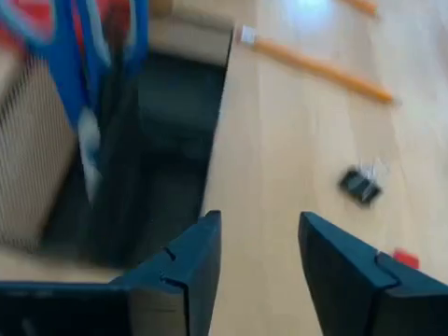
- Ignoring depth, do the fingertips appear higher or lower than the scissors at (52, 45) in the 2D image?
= lower
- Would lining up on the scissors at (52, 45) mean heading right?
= no
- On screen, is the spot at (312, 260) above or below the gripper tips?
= below
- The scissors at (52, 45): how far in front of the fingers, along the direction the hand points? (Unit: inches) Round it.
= 2
